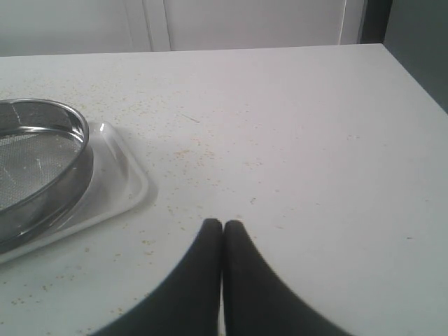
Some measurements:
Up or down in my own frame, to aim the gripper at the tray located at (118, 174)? Down
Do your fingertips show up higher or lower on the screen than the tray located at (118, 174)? Lower
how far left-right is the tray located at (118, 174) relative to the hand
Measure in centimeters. Left by 11.5 centimeters
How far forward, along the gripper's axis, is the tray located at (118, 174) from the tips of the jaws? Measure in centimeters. 26.1 centimeters
